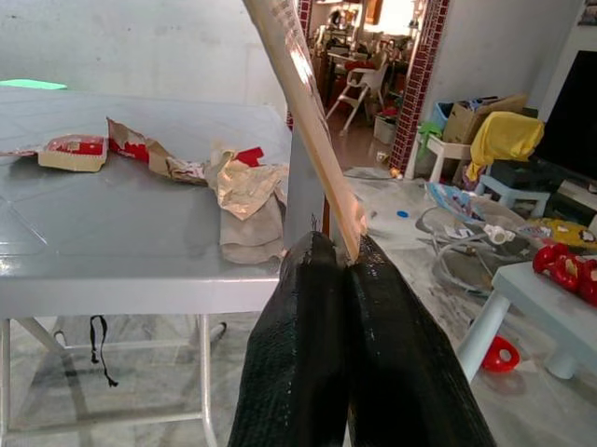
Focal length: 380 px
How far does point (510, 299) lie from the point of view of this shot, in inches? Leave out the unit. 34.9
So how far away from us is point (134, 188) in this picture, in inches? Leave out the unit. 19.4
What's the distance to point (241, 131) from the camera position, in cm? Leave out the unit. 81.3
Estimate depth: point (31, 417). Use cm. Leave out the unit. 93.0
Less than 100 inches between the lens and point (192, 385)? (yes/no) yes
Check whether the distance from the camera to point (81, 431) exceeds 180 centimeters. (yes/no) no
